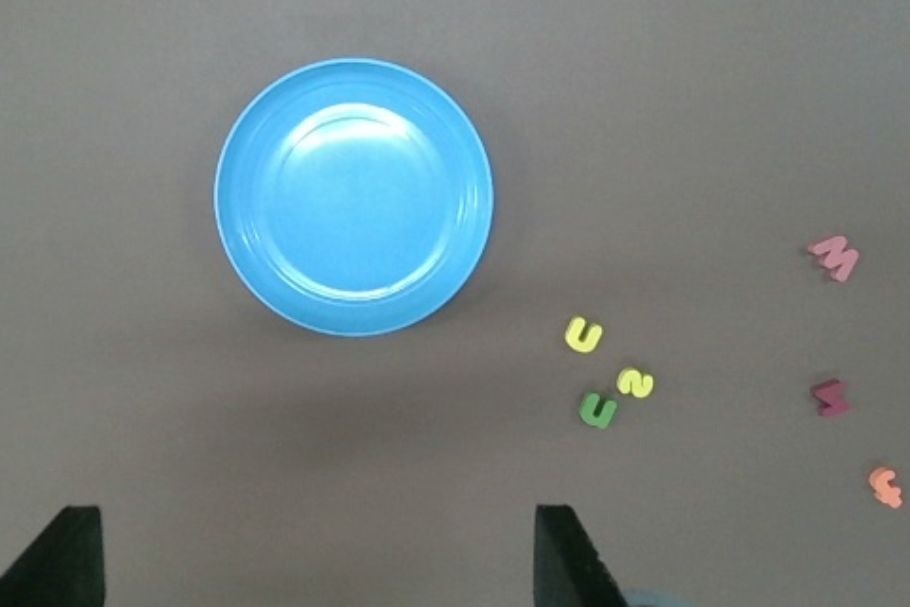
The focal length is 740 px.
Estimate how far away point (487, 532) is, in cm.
57.8
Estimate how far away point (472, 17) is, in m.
0.529
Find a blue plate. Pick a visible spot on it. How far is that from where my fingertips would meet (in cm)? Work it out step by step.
Where the fingertips would meet: pixel (321, 521), depth: about 16.4 cm
Blue plate: pixel (354, 174), depth: about 53.8 cm
Ahead = object depth - fingertip depth = 53.8 - 16.4 = 37.4 cm
Right of the fingertips: about 0.1 cm
Down from the fingertips: about -11.3 cm
Straight-line distance = sqrt(ahead^2 + right^2 + down^2) = sqrt(37.4^2 + 0.1^2 + (-11.3)^2) = 39.1 cm
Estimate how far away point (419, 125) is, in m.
0.530
